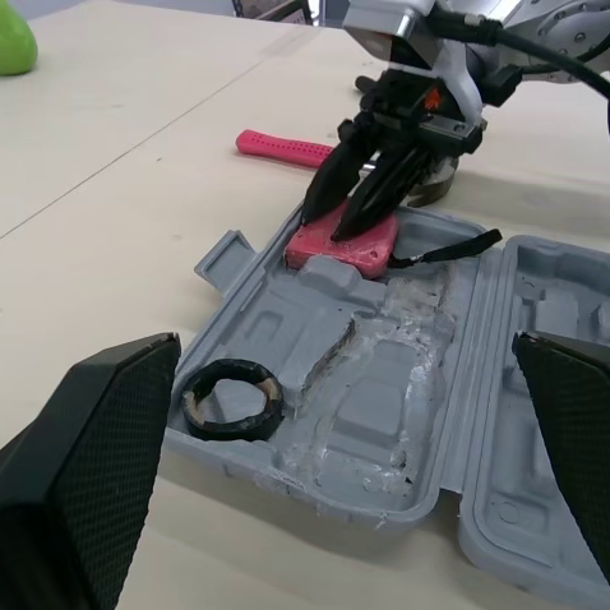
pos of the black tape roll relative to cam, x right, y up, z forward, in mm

(-19, -48, 201)

